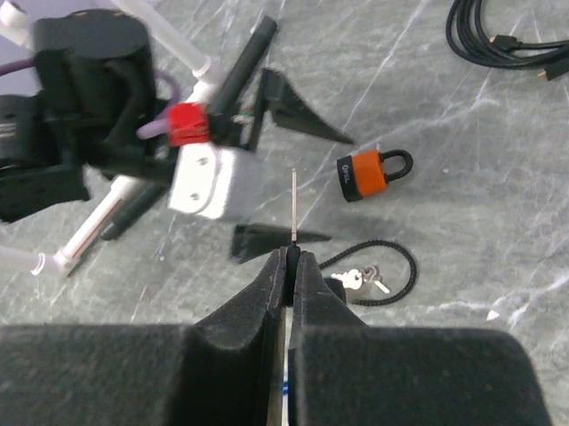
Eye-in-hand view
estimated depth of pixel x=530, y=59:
324 mm
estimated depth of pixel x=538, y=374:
267 mm
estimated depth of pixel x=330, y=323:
77 mm
